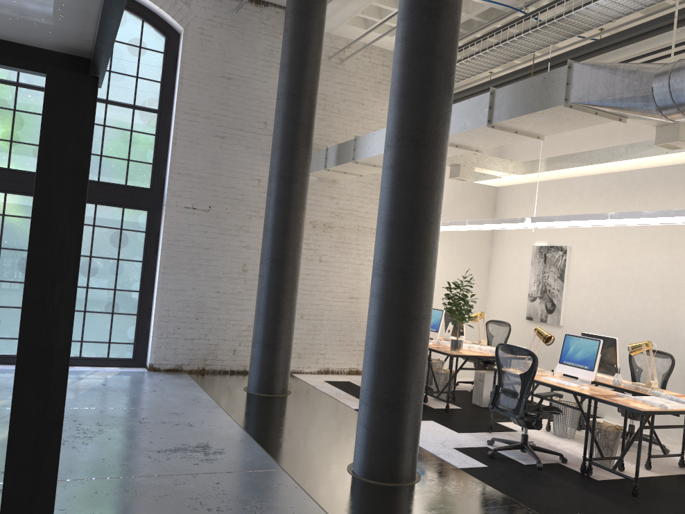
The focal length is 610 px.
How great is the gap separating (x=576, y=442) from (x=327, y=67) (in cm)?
626

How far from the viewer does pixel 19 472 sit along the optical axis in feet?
6.45

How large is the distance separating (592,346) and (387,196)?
2.80 m

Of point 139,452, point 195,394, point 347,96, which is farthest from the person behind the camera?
point 347,96

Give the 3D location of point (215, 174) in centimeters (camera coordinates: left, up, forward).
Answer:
(180, 117, 872)

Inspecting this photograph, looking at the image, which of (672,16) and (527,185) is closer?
(672,16)

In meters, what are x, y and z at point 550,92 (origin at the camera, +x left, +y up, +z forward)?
(-1.57, 1.24, 4.66)

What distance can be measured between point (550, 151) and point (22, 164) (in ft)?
25.1

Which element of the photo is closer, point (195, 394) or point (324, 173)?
point (195, 394)

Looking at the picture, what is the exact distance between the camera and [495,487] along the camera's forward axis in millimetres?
4977

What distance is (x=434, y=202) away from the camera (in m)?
4.94

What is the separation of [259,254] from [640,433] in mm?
5577

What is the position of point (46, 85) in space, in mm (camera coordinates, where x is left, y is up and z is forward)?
(954, 551, 1978)

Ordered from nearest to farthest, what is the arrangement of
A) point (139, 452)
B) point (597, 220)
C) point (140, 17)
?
point (139, 452) < point (597, 220) < point (140, 17)

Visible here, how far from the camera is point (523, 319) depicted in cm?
990

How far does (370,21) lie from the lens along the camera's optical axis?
905 cm

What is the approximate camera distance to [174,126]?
8461 mm

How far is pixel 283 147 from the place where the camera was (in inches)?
304

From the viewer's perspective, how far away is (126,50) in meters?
8.48

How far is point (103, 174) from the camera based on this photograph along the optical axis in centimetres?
839

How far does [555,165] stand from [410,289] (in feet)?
11.8

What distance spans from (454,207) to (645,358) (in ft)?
15.5

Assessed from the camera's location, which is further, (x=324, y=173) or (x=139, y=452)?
(x=324, y=173)
